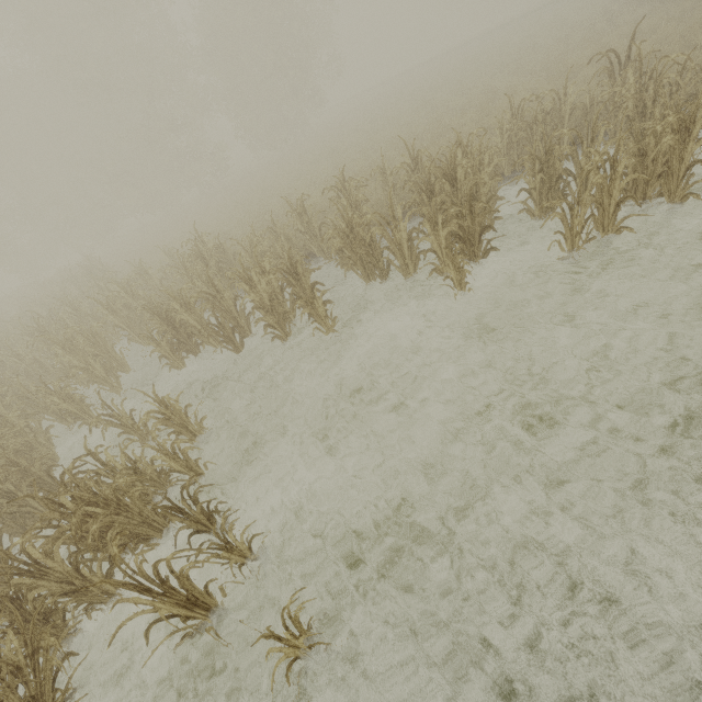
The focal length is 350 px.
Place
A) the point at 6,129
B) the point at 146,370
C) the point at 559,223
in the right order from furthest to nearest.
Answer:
1. the point at 6,129
2. the point at 146,370
3. the point at 559,223

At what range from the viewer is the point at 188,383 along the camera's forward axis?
8.14m

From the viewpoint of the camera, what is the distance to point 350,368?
6379 mm

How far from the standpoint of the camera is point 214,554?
3732mm

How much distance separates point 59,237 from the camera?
30.0 metres

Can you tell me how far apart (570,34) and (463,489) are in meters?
21.7

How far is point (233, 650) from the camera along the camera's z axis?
3.86 m

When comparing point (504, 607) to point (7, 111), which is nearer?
point (504, 607)

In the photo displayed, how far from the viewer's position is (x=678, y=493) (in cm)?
329

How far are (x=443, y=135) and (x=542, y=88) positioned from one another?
11.3 ft

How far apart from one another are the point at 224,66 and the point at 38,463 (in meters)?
31.2

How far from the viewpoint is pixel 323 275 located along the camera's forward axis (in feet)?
30.6

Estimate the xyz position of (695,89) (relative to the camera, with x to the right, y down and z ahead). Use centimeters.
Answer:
(653, -496, 665)

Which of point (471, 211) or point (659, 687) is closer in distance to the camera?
point (659, 687)

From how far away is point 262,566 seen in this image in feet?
13.8

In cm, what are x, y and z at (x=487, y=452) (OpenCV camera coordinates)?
(169, 126, 435)

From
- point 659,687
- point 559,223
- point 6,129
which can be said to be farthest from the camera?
point 6,129

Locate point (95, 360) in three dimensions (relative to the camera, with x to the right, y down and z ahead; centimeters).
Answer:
(-675, 25, 929)

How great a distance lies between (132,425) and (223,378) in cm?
191

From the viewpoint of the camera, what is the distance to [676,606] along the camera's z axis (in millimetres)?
2775

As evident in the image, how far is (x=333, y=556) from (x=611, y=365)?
4.22m

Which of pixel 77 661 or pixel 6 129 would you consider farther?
pixel 6 129
